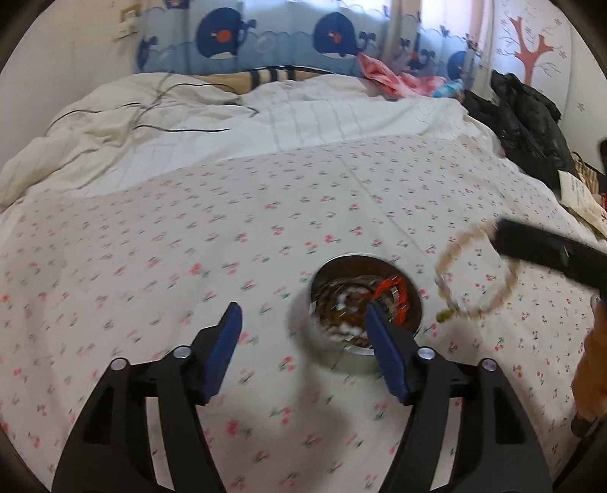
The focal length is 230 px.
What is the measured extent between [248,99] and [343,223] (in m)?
0.624

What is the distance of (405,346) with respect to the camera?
0.262ft

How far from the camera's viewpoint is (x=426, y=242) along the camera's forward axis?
271 millimetres

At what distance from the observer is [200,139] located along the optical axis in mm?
451

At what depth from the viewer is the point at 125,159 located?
0.422m

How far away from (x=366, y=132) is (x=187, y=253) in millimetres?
514

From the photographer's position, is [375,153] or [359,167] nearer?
[359,167]

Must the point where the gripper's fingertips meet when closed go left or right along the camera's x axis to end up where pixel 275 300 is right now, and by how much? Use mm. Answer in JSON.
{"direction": "left", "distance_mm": 24}

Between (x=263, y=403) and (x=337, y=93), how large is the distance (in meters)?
0.892

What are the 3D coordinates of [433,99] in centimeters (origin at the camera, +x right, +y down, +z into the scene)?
(50.3, -56.4, 66.0)

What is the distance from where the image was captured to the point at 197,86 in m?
0.605

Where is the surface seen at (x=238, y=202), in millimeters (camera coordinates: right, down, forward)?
(-88, -62, 311)

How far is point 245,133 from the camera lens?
1.513 feet

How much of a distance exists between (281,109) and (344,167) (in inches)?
11.03

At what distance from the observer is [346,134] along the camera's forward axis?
1.713 feet

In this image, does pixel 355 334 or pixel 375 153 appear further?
pixel 375 153

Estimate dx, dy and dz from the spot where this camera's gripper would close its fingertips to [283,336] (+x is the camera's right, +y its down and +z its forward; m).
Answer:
(-0.016, 0.042, 0.061)

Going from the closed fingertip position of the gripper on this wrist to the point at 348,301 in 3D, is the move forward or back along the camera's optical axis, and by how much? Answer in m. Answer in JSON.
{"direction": "forward", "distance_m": 0.075}

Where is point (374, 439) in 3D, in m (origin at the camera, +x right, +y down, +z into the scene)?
(0.056, 0.148, 0.128)

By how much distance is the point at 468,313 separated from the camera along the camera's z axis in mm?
199

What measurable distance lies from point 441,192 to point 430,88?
0.799m

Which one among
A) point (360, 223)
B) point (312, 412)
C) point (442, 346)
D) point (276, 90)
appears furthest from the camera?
point (276, 90)

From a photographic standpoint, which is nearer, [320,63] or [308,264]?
[308,264]

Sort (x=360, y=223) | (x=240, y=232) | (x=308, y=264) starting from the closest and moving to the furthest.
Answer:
(x=308, y=264) → (x=240, y=232) → (x=360, y=223)

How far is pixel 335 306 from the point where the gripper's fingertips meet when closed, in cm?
7.8

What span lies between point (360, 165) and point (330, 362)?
1.073 ft

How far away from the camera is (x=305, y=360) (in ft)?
0.580
